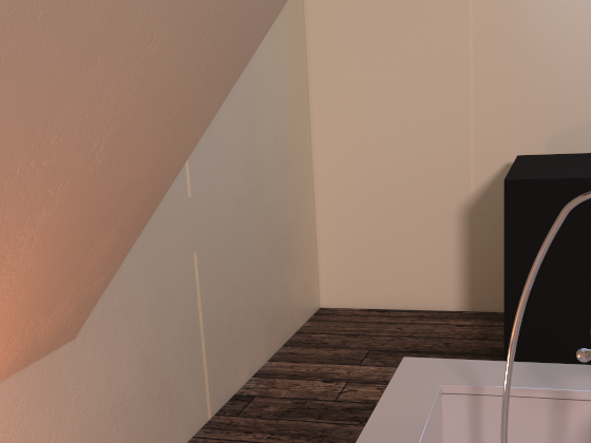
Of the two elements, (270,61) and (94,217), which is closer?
(94,217)

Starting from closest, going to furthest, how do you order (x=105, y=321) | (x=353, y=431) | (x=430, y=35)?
(x=105, y=321), (x=353, y=431), (x=430, y=35)

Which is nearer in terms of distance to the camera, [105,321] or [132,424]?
[105,321]

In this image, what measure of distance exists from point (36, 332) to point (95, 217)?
35 cm

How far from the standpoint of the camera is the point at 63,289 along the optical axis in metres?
1.96

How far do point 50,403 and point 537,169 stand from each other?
2.05m

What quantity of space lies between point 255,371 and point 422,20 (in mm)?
1765

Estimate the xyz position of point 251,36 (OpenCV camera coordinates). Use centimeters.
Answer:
(-9, -38, 195)

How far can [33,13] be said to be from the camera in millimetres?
1120

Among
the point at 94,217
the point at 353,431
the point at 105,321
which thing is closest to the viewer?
the point at 94,217

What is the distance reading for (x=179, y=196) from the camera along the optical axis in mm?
2996

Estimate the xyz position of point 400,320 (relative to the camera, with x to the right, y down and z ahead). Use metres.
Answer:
(0.49, 0.46, 4.43)

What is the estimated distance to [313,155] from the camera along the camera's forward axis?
457 cm

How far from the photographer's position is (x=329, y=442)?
301 cm

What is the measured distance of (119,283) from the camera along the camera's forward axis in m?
2.57

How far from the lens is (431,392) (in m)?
1.54

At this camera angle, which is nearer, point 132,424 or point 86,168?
point 86,168

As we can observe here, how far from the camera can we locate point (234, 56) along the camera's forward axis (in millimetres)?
1940

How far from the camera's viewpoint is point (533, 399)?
1541 millimetres

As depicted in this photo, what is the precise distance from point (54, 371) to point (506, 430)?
4.00ft

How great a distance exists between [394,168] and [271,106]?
31.6 inches

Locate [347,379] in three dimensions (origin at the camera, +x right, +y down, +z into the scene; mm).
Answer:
(202, 610, 3617)

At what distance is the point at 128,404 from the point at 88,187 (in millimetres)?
1116
